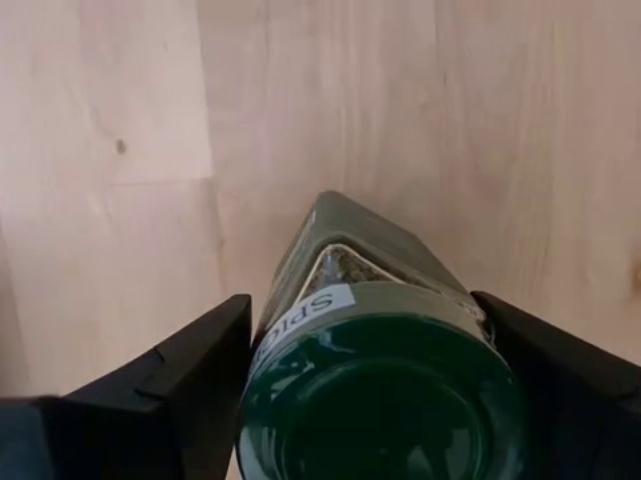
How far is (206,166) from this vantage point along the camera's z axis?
7.03 inches

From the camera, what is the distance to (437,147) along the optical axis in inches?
7.03

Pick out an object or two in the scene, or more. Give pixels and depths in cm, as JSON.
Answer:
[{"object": "green-lidded spice jar", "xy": [347, 288], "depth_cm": 7.1}, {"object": "green lid", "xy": [269, 399], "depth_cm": 6.3}]

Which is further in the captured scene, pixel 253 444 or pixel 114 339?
pixel 114 339

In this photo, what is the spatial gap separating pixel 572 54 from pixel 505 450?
169mm

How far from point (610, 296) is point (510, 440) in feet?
0.514

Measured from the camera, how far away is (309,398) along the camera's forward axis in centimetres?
6.2

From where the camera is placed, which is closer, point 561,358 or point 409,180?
point 561,358

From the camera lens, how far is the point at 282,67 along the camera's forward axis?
0.570ft

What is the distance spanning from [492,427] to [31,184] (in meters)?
0.193

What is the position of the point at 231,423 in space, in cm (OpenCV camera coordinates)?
(-1.7, 3.6, 8.3)

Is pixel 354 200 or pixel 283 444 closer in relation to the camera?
pixel 283 444

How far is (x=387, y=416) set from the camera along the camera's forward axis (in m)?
0.063

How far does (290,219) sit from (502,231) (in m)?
0.090

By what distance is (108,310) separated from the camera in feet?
0.611

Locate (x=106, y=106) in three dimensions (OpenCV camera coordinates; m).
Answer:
(-0.087, -0.054, 0.175)

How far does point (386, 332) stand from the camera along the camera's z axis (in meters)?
0.061

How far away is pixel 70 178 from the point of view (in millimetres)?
179
